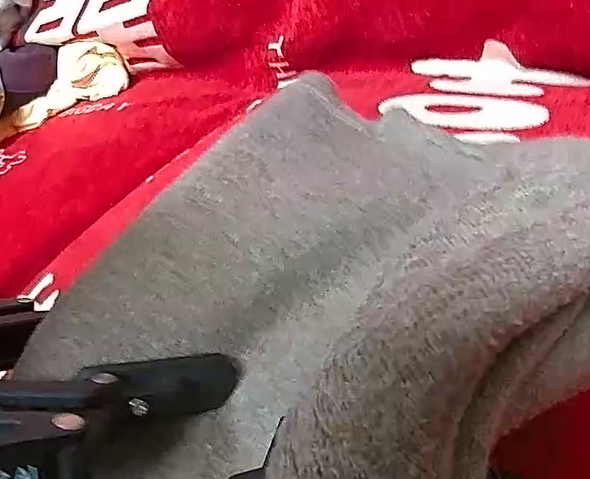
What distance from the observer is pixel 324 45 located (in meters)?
0.511

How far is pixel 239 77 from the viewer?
0.632 m

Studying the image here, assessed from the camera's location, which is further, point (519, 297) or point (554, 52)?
point (554, 52)

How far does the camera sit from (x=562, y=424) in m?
0.153

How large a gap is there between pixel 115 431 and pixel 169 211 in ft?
0.336

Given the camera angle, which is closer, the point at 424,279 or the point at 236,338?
the point at 424,279

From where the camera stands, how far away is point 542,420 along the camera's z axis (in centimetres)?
15.7

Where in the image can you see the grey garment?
(389, 253)

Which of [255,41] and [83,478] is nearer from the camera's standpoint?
[83,478]

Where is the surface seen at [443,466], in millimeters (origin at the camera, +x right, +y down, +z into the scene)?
(26, 40, 81)

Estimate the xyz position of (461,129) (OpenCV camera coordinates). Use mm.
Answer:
(116, -81, 347)

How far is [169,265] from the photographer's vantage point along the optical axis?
18.9 cm

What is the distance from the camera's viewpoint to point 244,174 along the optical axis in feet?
0.729

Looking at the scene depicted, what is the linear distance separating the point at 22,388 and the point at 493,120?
1.111ft

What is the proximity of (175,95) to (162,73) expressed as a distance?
102 millimetres

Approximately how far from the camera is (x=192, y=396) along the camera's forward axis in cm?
14.8

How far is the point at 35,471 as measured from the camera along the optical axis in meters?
0.098

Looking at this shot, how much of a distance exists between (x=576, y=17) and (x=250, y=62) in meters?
0.390
